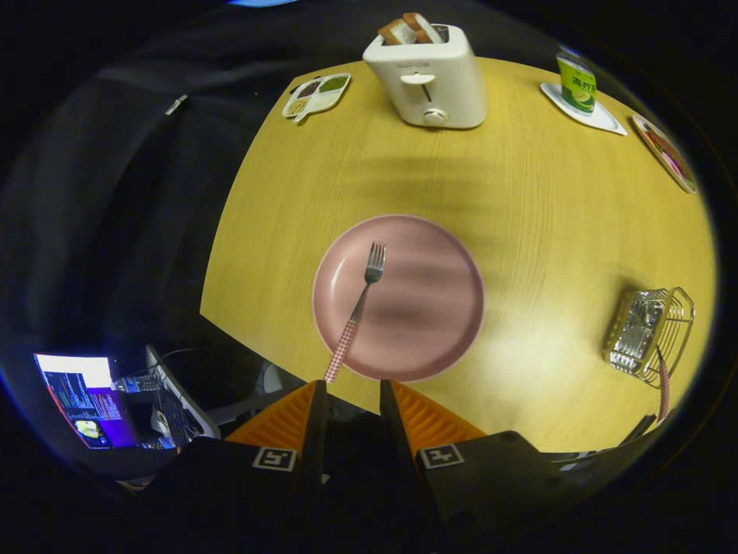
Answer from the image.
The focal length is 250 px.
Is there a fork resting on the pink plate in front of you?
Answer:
Yes, a fork is resting on the pink plate.
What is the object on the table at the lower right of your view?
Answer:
It is a metal wire rack or basket.
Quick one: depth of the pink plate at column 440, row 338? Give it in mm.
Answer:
~269 mm
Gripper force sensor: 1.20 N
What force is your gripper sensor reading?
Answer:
1.20 N
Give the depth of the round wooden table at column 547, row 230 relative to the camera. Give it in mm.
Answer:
~234 mm
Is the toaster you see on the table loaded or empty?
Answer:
Loaded
